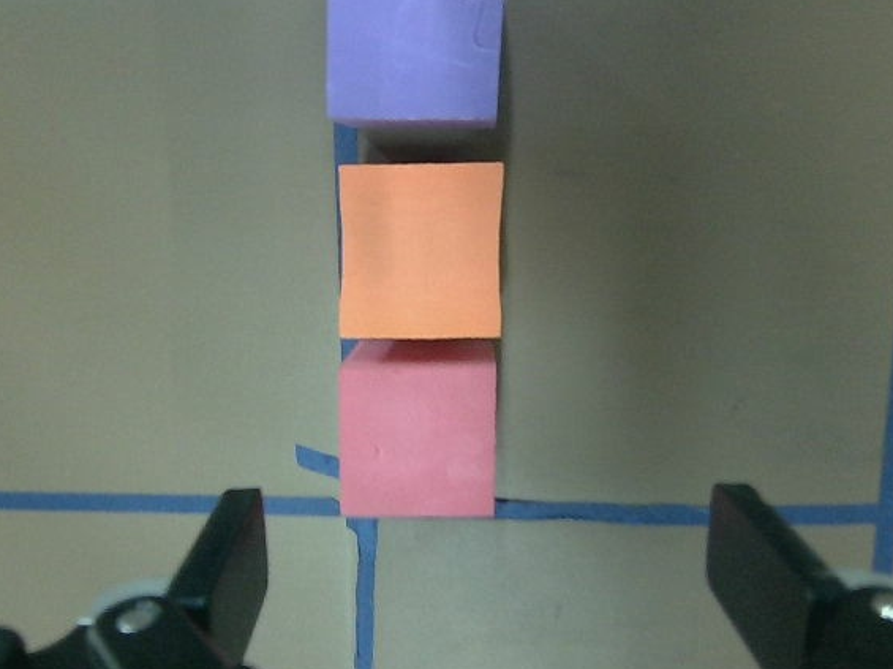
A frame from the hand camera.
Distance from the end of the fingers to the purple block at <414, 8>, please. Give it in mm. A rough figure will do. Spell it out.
one hundred sixty-five millimetres
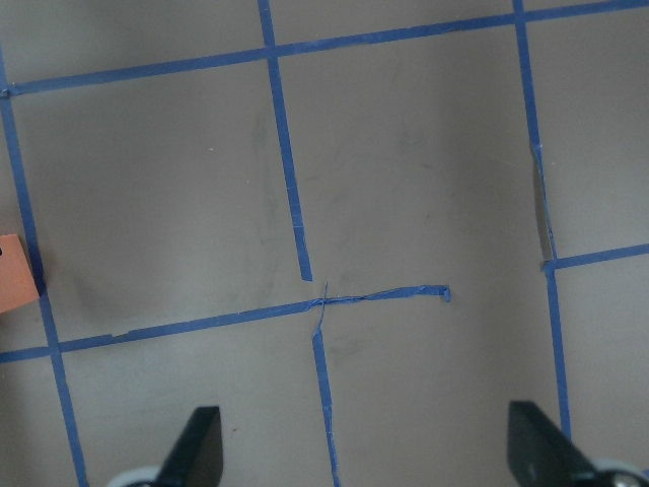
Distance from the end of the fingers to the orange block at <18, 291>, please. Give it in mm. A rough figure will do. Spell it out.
three hundred seventy-three millimetres
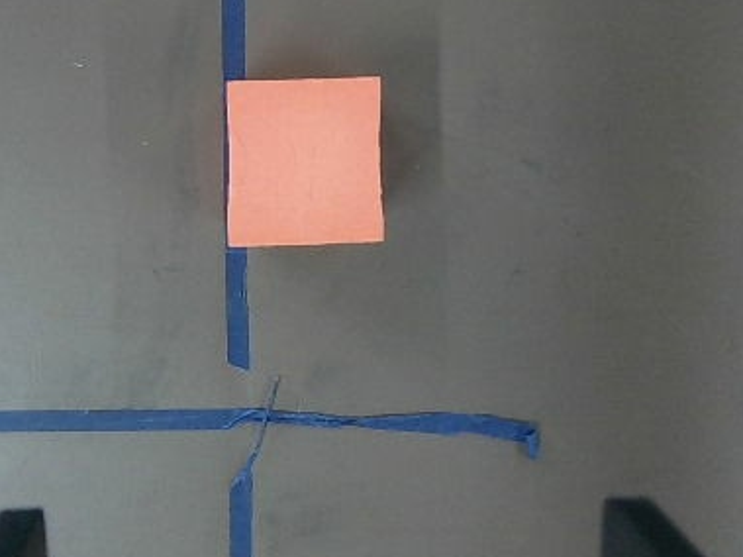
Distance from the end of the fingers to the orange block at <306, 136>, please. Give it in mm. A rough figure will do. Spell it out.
two hundred one millimetres
